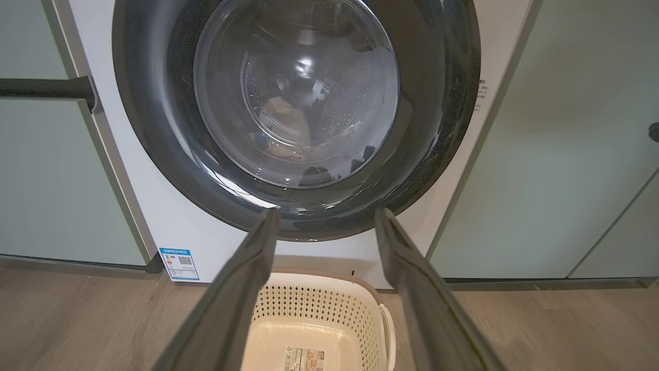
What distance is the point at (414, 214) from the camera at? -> around 0.481 m
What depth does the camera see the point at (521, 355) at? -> around 0.530 m
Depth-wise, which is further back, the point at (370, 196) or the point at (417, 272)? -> the point at (370, 196)
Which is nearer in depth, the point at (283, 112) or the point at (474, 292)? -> the point at (283, 112)
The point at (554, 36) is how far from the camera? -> around 0.318 m
